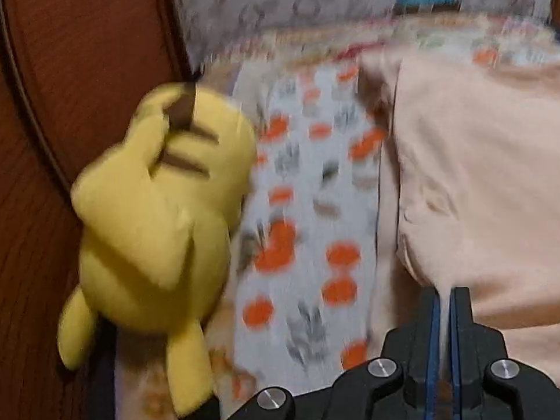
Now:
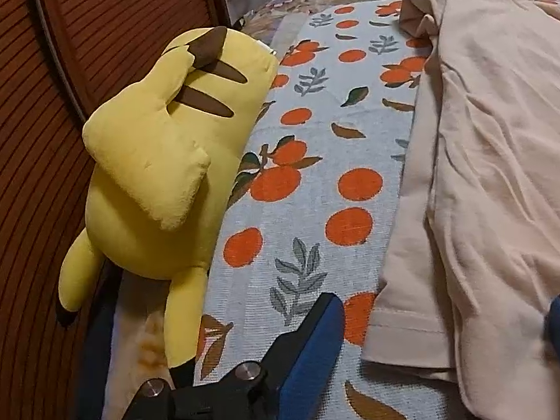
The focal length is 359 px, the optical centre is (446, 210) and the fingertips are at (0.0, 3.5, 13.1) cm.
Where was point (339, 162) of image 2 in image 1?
[323, 236]
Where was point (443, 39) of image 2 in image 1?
[396, 117]
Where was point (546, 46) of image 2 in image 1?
[486, 112]
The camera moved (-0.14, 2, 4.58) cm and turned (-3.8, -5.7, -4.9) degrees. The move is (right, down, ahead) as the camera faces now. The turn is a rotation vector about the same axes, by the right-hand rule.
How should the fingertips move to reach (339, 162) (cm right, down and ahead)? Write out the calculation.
Match in image 1: (323, 236)
Lens distortion: too large to triangulate
Estimated depth: about 16.4 cm
Right of the camera: about -5.1 cm
Down from the camera: about -2.3 cm
From the fingertips = (right, down, depth) - fingertips = (-5.1, -2.3, 16.4) - (0.0, 3.5, 13.1) = (-5.1, -5.8, 3.3) cm
Would the fingertips close on that exact spot? no
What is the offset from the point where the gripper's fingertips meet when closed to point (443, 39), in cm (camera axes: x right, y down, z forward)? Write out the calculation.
Match in image 1: (396, 117)
Lens distortion: too large to triangulate
Estimated depth: about 19.8 cm
Right of the camera: about -0.2 cm
Down from the camera: about -10.3 cm
From the fingertips = (right, down, depth) - fingertips = (-0.2, -10.3, 19.8) - (0.0, 3.5, 13.1) = (-0.2, -13.8, 6.7) cm
Would the fingertips close on that exact spot? no
